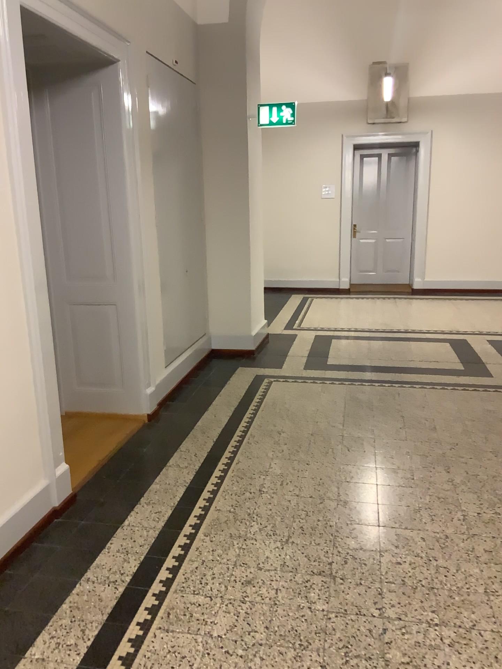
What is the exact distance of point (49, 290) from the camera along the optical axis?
3.84 m

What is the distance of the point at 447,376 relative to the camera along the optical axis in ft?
15.5

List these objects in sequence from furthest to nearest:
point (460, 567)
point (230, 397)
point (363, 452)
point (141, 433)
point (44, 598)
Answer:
point (230, 397) → point (141, 433) → point (363, 452) → point (460, 567) → point (44, 598)

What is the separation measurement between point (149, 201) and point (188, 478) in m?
1.84

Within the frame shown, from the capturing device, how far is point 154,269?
12.8 ft

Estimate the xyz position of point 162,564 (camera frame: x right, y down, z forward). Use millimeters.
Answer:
(-367, 992, 2332)

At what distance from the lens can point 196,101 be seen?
487 cm

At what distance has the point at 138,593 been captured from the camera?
216 cm

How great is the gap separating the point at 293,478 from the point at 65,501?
1.19 meters

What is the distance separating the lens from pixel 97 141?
11.6ft

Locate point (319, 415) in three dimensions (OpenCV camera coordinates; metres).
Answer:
(0.49, 0.62, 3.94)

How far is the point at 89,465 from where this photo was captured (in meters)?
3.20

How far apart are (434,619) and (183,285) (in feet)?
11.1

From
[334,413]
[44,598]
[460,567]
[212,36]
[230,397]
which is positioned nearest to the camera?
[44,598]

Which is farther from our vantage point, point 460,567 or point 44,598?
point 460,567

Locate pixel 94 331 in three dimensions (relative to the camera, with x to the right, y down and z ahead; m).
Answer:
(-1.08, 0.03, 3.85)

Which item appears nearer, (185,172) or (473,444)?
(473,444)

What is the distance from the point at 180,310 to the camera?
4.78 meters

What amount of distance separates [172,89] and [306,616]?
3.84 metres

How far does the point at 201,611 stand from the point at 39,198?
110 inches

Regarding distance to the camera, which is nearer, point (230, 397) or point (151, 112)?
point (151, 112)

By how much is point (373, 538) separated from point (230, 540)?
64 centimetres

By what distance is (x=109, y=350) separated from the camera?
3.86 meters
